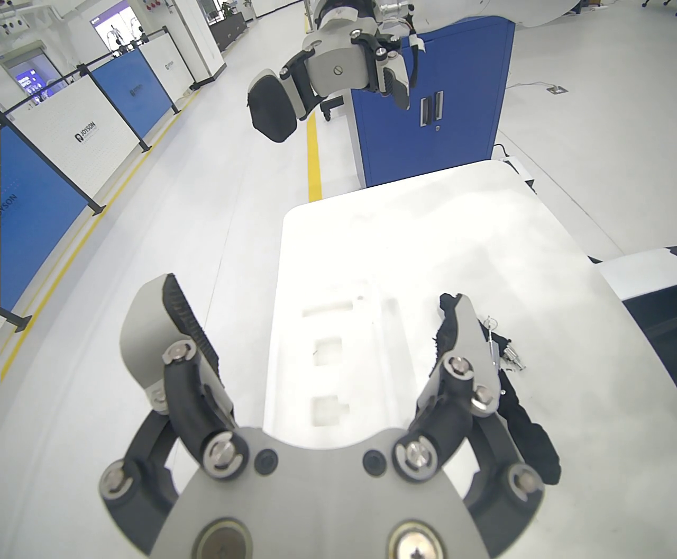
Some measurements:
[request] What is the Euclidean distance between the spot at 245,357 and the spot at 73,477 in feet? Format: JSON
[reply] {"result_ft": 3.3}
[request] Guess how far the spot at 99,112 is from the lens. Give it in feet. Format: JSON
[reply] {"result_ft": 9.4}
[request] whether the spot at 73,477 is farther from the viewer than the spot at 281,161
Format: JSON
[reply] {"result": false}
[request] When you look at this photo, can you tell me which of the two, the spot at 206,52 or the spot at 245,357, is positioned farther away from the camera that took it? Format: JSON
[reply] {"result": "spot at 206,52"}
